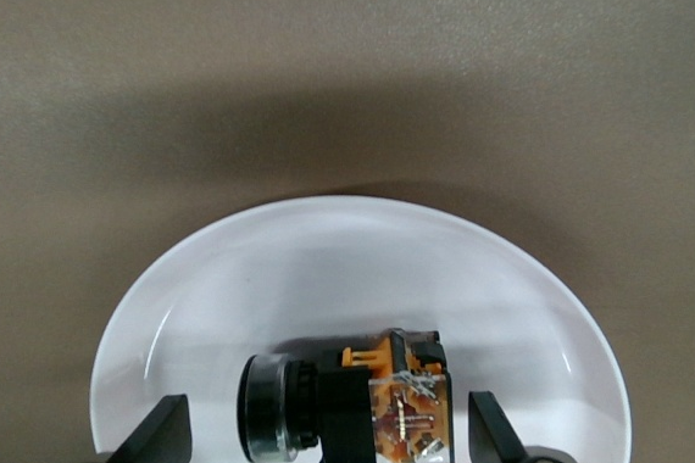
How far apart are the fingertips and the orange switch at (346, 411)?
22 mm

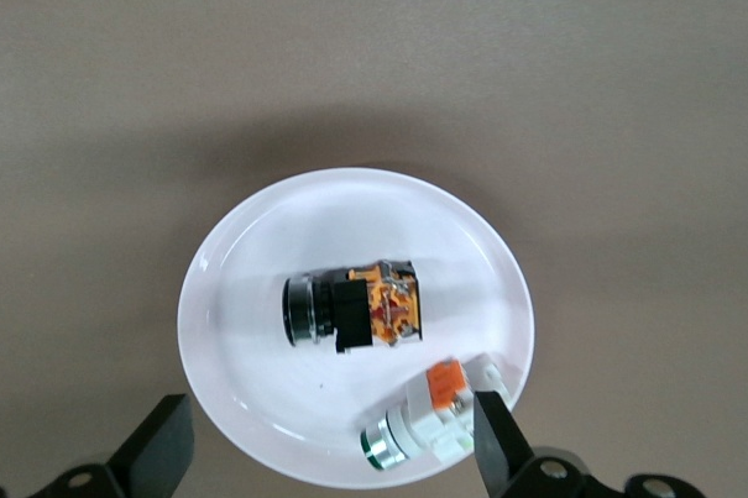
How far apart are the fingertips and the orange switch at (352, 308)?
69 mm

